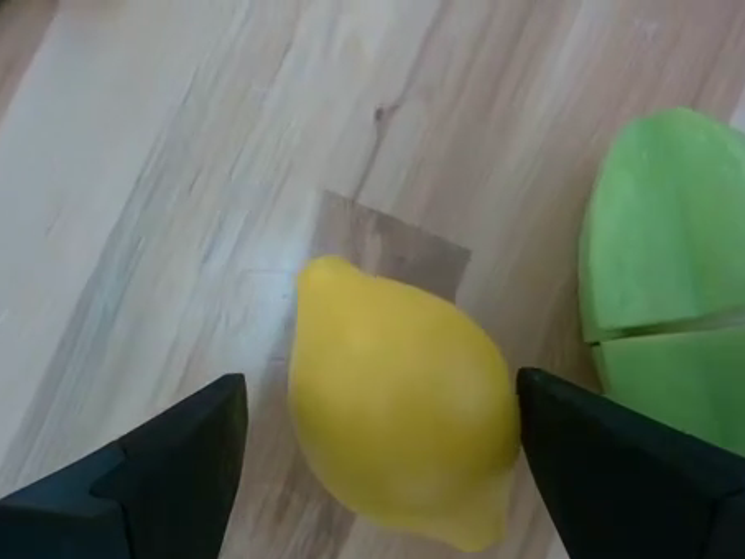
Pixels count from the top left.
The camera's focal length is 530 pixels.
gripper move toward the green star fruit (millimetres):
right: 56, up: 22 and back: 11
fingertip-to-yellow lemon lateral offset (millimetres):
right: 4
